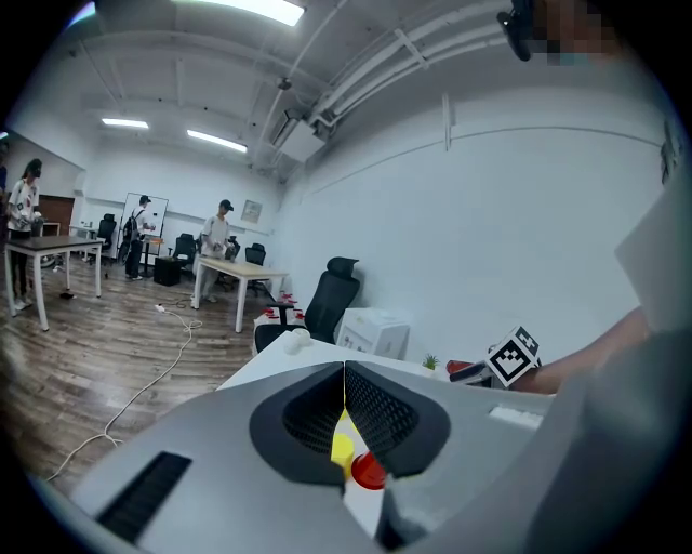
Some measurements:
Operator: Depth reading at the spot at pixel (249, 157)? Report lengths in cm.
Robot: approx. 319cm
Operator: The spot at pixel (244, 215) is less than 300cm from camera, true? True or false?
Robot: false
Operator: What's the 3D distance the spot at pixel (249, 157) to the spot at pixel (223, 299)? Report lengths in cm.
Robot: approx. 347cm
